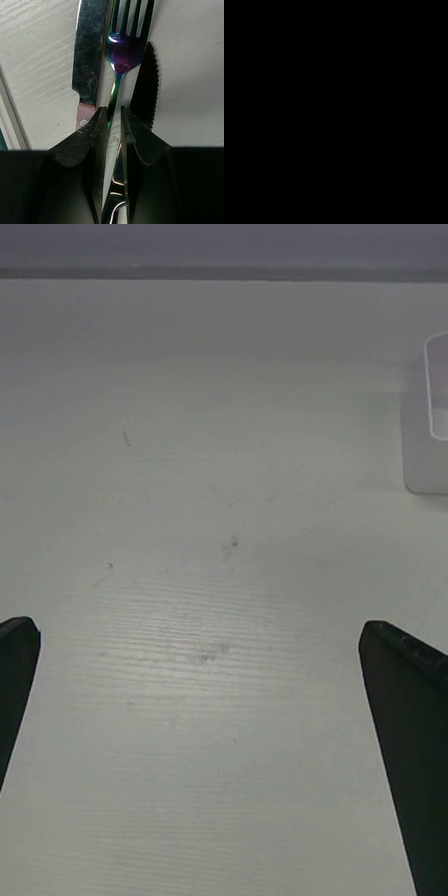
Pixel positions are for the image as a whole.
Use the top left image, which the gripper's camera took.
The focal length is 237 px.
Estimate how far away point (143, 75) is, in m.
0.143
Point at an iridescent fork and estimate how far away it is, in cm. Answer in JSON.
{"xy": [128, 50], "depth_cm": 13.9}
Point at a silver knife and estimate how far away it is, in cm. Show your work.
Position in the image: (91, 26)
Endpoints: (76, 30), (103, 33)
Span in the image = √((103 - 76)² + (33 - 30)²) = 27 px
Actual span ≈ 1.7 cm
Distance = focal length × actual span / span in the image = 237 × 1.7 / 27 = 14.9 cm
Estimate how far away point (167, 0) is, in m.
0.130
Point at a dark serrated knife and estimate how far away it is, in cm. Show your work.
Position in the image: (147, 86)
Endpoints: (135, 83), (158, 87)
Span in the image = √((158 - 135)² + (87 - 83)²) = 23 px
Actual span ≈ 1.4 cm
Distance = focal length × actual span / span in the image = 237 × 1.4 / 23 = 14.4 cm
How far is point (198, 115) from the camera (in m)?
0.147
